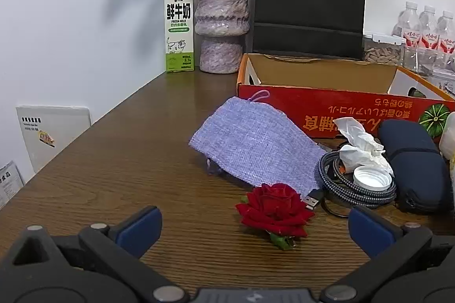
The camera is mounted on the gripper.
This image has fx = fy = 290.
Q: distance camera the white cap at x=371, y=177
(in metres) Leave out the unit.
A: 0.283
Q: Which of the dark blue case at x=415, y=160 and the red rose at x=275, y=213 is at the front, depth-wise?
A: red rose
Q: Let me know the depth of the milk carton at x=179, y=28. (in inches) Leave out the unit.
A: 26.6
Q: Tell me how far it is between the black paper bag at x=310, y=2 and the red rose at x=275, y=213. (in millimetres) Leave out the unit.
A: 548
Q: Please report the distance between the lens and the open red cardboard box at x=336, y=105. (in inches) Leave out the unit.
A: 14.6
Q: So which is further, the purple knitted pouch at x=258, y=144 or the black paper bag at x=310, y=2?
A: black paper bag
